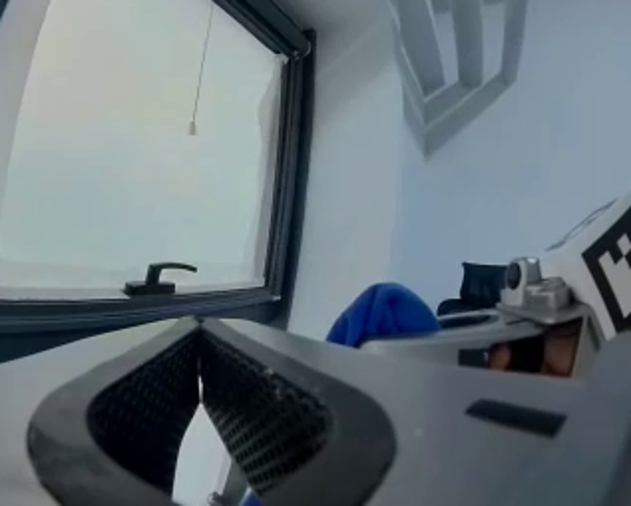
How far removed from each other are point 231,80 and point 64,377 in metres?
0.796

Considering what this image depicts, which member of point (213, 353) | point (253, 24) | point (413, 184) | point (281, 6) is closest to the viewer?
point (213, 353)

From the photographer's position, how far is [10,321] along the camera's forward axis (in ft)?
0.915

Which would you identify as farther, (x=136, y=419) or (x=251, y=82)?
(x=251, y=82)

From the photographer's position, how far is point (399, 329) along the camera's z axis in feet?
0.673

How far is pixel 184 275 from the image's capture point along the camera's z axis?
64.8cm

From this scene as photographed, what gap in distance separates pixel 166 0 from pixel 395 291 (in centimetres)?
70.1

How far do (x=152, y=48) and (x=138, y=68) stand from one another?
6.2cm

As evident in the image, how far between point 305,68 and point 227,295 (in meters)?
0.724

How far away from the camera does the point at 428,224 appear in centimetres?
172.5

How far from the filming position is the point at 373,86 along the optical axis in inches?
31.67

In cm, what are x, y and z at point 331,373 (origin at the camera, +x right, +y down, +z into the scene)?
(0.5, 3.1, 8.3)

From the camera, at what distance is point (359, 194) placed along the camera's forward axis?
0.839 meters

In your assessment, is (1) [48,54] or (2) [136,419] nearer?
(2) [136,419]

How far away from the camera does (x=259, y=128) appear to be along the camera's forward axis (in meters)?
0.814

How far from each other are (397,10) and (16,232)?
1.171 metres

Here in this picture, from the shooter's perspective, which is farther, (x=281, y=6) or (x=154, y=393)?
(x=281, y=6)

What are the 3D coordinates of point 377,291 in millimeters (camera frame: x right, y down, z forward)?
(38, 24, 203)

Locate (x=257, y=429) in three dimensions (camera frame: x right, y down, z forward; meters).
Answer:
(-0.014, 0.054, 0.090)

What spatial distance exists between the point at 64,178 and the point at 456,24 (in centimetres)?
153.2

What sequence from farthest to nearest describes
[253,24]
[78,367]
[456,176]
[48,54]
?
[456,176] > [253,24] > [48,54] > [78,367]

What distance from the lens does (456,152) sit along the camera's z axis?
166.1cm

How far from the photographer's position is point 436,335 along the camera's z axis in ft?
0.609
